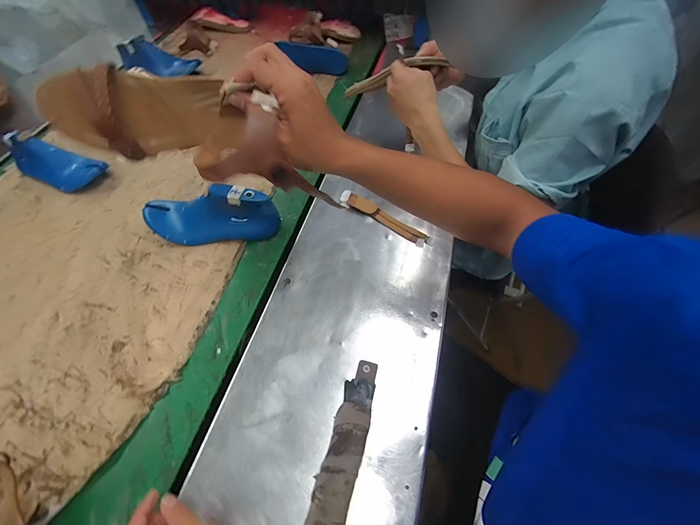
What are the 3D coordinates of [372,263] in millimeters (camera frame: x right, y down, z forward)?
(42, 3, 572)

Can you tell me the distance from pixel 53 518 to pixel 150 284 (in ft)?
1.07

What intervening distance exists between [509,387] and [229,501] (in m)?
0.46

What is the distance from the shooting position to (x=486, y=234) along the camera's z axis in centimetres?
37.9

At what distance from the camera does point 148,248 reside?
2.007 feet

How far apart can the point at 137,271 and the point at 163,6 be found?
43.97 inches

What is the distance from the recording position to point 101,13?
4.368ft

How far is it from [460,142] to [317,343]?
579mm

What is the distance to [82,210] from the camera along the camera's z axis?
2.237ft

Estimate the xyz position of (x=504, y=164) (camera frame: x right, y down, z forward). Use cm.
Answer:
(25.8, -16.4, 51.9)

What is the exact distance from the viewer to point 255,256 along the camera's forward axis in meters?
0.58

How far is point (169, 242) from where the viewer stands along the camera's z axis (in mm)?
612

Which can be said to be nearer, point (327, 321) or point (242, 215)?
point (327, 321)

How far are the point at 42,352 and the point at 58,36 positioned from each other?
4.884ft

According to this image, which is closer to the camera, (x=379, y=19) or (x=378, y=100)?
(x=378, y=100)

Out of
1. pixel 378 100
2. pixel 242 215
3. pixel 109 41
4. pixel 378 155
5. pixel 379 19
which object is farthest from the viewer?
pixel 109 41

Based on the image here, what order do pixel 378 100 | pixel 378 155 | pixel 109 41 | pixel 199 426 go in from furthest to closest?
pixel 109 41
pixel 378 100
pixel 199 426
pixel 378 155

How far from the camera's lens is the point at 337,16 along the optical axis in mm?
1024

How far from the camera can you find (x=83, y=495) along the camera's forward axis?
0.39 m

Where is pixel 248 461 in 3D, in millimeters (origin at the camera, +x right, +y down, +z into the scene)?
(-136, 266, 416)

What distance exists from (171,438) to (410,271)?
0.44 metres

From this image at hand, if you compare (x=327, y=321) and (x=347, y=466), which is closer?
(x=347, y=466)

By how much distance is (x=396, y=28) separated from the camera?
1013mm
